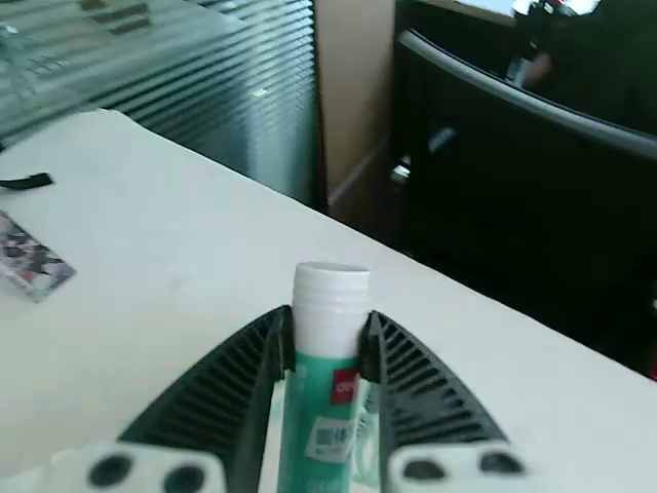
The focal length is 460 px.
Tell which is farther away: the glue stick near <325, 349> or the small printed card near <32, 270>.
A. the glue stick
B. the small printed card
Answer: B. the small printed card
